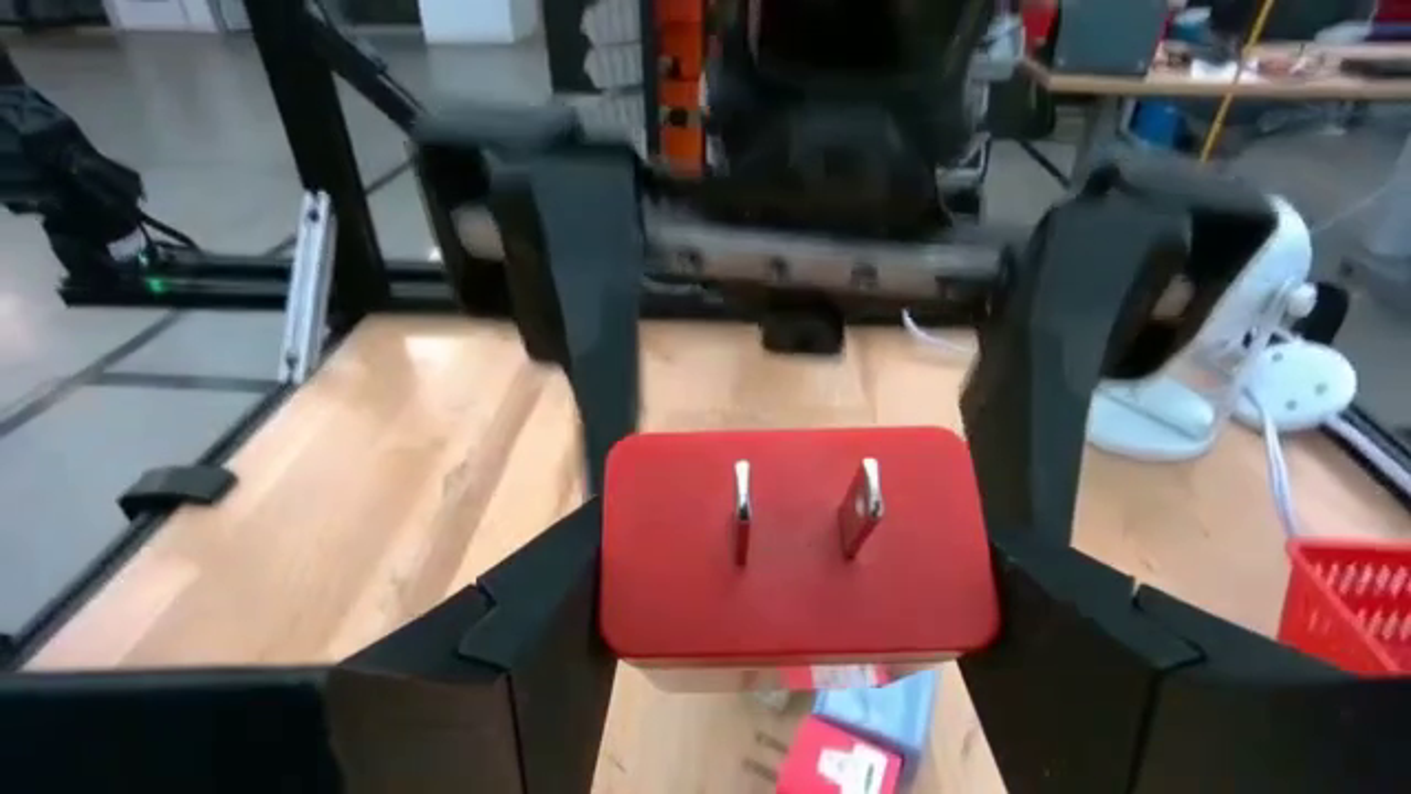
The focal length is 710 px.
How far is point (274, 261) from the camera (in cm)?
64.6
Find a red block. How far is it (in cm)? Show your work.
Pixel: (845, 757)
Opposite edges: (788, 755), (896, 755)
Size in the image = 896 - 788 = 108 px
Physical size ~ 3.9 cm
Depth = focal length * physical size / size in the image = 710 * 3.9 / 108 = 25.6 cm
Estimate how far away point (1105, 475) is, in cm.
42.6
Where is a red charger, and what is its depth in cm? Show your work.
Pixel: (796, 548)
Opposite edges: (794, 430), (800, 664)
Size in the image = sqrt((800 - 794)**2 + (664 - 430)**2) = 234 px
Physical size ~ 2.5 cm
Depth = focal length * physical size / size in the image = 710 * 2.5 / 234 = 7.6 cm
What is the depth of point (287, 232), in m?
2.575
